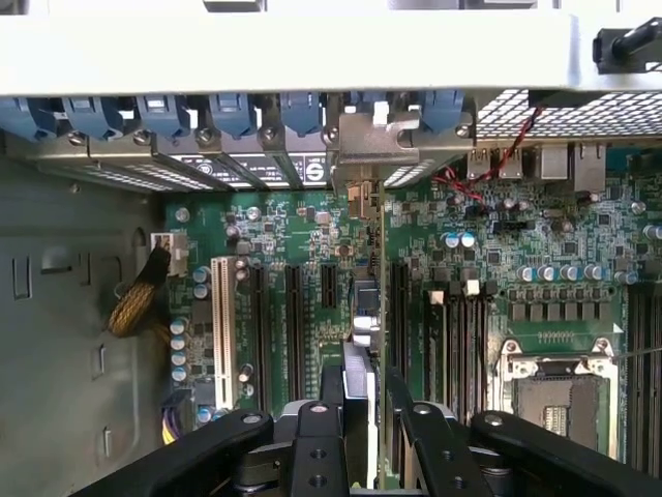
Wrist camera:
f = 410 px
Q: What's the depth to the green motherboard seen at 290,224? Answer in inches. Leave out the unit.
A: 9.4
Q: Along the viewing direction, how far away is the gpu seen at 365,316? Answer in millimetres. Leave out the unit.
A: 145
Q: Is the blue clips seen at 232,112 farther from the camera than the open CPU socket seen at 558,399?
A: no
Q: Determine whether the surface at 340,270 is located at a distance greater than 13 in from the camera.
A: no
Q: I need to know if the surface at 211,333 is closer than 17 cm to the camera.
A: no
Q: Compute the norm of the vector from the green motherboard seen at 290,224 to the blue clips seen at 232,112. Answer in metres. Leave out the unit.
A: 0.126
